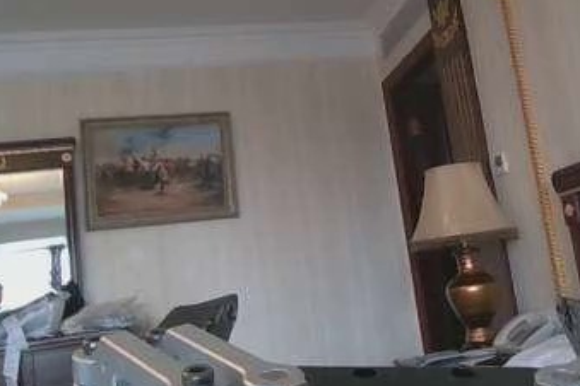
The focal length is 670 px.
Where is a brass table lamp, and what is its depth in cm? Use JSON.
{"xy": [462, 214], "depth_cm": 261.5}
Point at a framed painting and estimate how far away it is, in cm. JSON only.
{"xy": [154, 168], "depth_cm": 372.0}
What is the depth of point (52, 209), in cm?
349.5
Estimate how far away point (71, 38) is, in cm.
373.4
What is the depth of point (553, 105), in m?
2.43
